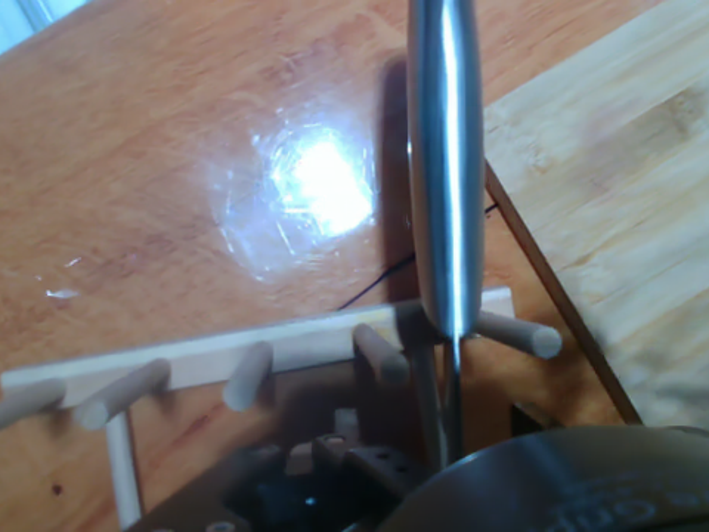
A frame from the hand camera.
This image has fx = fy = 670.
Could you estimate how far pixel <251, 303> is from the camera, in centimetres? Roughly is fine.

29 centimetres

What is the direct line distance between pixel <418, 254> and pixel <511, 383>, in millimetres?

118 millimetres

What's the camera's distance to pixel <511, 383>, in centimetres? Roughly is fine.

30 centimetres

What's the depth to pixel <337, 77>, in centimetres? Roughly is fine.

30 centimetres

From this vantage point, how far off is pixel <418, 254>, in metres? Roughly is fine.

0.21 metres

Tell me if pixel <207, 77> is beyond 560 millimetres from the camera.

no

